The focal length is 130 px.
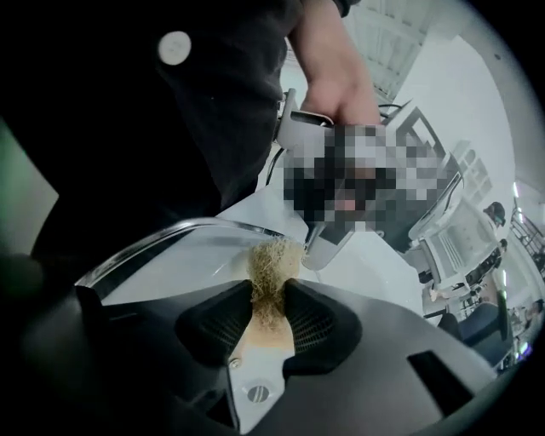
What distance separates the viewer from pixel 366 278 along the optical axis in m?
0.20

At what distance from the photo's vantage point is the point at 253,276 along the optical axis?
0.10 metres

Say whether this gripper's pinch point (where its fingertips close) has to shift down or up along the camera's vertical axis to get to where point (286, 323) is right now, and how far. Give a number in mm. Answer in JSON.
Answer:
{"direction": "down", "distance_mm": 43}

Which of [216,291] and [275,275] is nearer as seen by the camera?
[216,291]

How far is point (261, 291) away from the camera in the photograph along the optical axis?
0.09m

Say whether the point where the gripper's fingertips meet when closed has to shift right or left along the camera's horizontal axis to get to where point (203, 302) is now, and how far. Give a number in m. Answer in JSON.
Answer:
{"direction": "left", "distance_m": 0.031}

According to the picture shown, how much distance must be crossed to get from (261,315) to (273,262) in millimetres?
49

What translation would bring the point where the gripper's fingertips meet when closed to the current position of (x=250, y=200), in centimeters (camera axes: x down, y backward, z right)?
(-7.3, -6.3, -2.0)

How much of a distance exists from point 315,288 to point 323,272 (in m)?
0.19

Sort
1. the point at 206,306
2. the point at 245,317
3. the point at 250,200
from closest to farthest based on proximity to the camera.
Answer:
the point at 206,306
the point at 245,317
the point at 250,200

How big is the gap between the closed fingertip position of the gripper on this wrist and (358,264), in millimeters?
206

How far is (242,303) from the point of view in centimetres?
8.2

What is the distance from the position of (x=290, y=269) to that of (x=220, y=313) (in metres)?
0.06

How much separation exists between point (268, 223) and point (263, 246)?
0.07 m

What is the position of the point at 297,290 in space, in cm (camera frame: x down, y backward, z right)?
(5.2, -8.1, 1.8)

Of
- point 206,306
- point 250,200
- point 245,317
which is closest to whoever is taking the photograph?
point 206,306

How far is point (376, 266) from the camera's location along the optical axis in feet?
0.63

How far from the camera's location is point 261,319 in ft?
0.30

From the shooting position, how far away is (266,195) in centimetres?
18.9

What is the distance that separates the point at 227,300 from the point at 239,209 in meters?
0.10

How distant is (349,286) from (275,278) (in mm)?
218

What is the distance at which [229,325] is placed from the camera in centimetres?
6.8

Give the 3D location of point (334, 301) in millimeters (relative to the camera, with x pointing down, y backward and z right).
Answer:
(46, -58, 34)

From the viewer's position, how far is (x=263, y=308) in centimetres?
9.2

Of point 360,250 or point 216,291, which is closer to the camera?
point 216,291

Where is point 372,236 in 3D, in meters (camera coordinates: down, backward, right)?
(0.046, -0.237, 0.223)

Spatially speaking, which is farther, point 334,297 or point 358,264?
point 358,264
